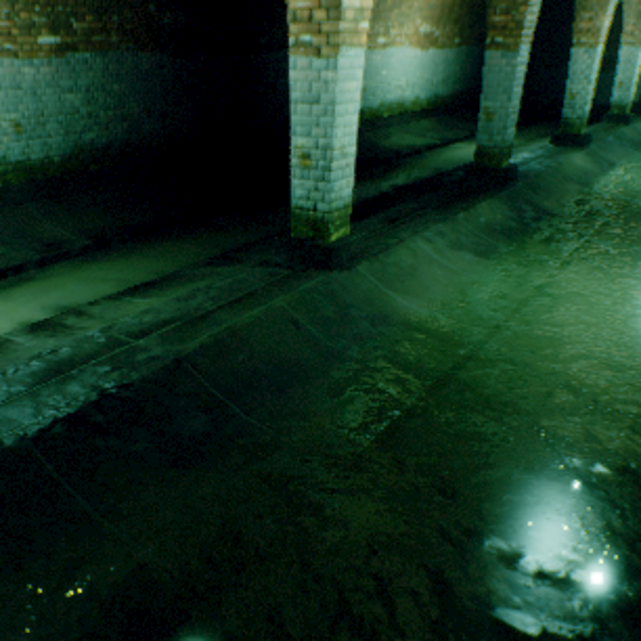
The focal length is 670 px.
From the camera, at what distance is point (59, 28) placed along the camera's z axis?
28.8 ft

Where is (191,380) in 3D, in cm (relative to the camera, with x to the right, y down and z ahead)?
(-86, 40, 429)

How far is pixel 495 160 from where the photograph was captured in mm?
10317

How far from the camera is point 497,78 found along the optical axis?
32.7ft

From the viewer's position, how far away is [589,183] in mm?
12195

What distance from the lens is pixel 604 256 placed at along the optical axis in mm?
8707

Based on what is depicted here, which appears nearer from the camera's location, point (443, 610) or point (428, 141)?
point (443, 610)

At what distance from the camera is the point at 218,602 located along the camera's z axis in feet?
9.88

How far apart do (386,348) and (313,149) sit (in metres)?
1.93

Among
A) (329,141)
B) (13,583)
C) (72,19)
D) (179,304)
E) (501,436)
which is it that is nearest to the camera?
(13,583)

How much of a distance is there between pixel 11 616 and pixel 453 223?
265 inches

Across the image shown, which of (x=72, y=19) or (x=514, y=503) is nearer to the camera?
(x=514, y=503)

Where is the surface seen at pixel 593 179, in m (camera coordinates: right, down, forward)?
(4.65, -2.43, 12.55)

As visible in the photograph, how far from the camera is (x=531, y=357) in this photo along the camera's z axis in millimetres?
5814

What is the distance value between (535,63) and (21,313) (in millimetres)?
21953

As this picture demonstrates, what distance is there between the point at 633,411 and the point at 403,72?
15.1 m

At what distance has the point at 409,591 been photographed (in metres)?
3.21

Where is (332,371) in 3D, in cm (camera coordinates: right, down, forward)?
(6, 39, 495)

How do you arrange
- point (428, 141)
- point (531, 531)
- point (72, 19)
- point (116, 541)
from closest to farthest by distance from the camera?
point (116, 541) < point (531, 531) < point (72, 19) < point (428, 141)

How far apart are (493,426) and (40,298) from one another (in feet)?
15.1

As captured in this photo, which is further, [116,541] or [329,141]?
[329,141]

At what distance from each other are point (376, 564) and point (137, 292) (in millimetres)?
4107

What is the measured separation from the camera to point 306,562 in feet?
11.0
